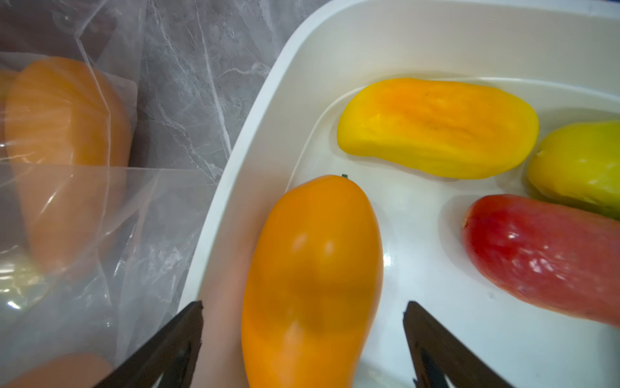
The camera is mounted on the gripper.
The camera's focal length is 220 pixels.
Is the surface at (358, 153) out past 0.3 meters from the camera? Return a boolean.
False
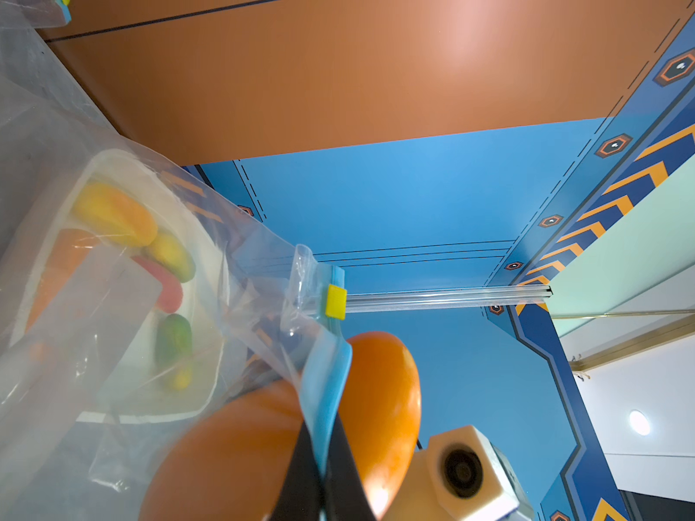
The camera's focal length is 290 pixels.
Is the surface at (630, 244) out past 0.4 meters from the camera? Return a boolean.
True
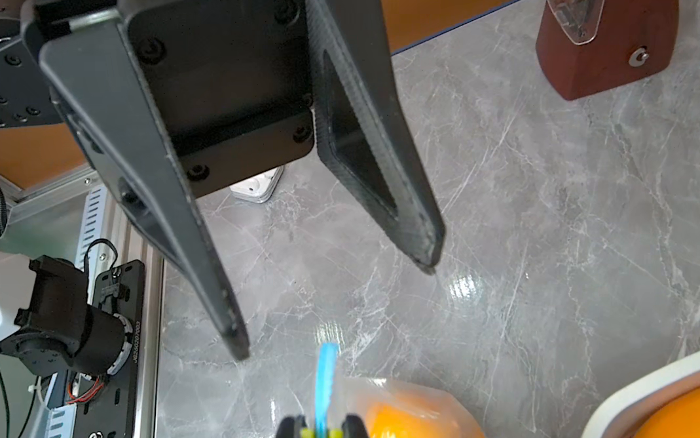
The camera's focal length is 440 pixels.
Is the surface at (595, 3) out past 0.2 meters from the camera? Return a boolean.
True
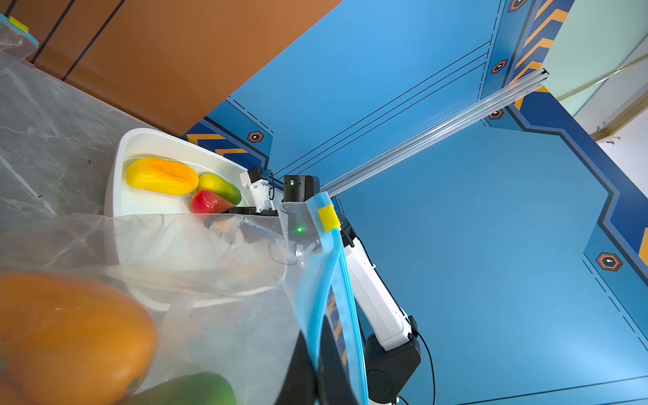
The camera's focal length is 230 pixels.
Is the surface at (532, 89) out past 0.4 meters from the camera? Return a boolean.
True
